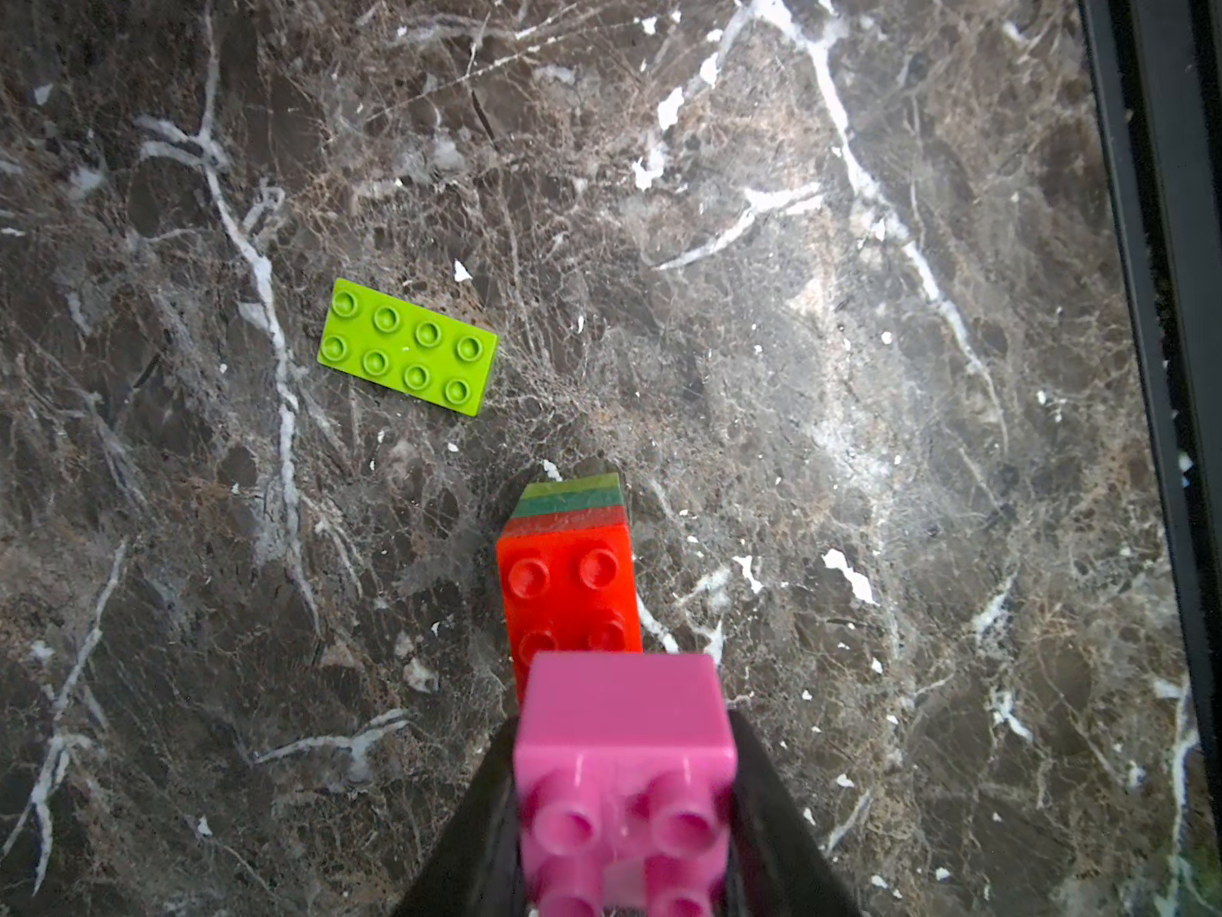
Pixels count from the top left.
Operator: Going by the picture, should the lime-green studded plastic brick near x=388, y=341 be shifted right or left to make it less off-centre?
Robot: right
Operator: Sweeping the gripper from the image's left edge toward its right edge, which object does it meet first, the small pink plastic brick near x=627, y=750 or the lime-green studded plastic brick near x=388, y=341?
Robot: the lime-green studded plastic brick
Operator: Assuming the lime-green studded plastic brick near x=388, y=341 and the small pink plastic brick near x=627, y=750 were identical in real size, which would cover fewer pixels, the small pink plastic brick near x=627, y=750 or the lime-green studded plastic brick near x=388, y=341?
Robot: the lime-green studded plastic brick
